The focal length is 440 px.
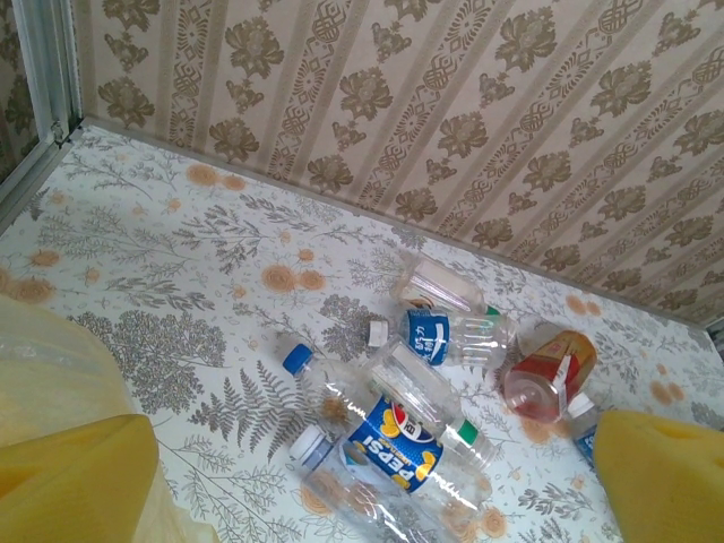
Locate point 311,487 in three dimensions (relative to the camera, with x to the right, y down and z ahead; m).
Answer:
(-0.050, 0.196, 0.400)

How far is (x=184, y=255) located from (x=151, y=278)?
0.049 meters

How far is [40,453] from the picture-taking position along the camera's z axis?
0.073 meters

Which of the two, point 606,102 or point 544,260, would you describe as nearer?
point 606,102

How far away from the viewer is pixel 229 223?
0.551 m

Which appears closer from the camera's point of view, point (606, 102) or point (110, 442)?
point (110, 442)

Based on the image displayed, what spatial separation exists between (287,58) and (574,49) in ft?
1.086

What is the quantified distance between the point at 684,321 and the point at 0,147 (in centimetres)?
111.4

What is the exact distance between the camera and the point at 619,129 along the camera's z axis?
1.871ft

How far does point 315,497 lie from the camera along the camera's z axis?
401 millimetres

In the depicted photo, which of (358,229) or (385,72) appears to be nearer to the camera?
(385,72)

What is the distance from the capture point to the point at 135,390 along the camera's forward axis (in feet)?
1.297

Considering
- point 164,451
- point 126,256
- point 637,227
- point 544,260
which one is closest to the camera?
point 164,451

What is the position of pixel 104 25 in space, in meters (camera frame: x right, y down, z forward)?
(-0.300, -0.283, 0.500)

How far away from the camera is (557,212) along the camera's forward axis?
68.4 cm

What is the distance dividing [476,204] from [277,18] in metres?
0.375

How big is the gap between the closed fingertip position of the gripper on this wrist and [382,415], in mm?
331

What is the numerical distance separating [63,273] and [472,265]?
0.532 m

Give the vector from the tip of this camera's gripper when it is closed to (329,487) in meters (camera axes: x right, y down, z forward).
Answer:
(-0.035, 0.163, 0.310)

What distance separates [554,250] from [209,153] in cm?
57.4

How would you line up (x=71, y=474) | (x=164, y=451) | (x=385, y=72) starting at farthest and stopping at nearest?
(x=385, y=72) → (x=164, y=451) → (x=71, y=474)

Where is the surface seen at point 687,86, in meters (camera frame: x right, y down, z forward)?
(0.385, -0.223, 0.523)

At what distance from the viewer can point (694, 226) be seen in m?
0.694

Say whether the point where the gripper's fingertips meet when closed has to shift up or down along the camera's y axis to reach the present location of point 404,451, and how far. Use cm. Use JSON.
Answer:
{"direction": "down", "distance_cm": 12.9}

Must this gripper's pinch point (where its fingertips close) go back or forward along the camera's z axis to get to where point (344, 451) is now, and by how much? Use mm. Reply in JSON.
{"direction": "forward", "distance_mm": 321}

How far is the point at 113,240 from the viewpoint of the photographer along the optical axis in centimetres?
47.5

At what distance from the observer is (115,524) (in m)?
0.080
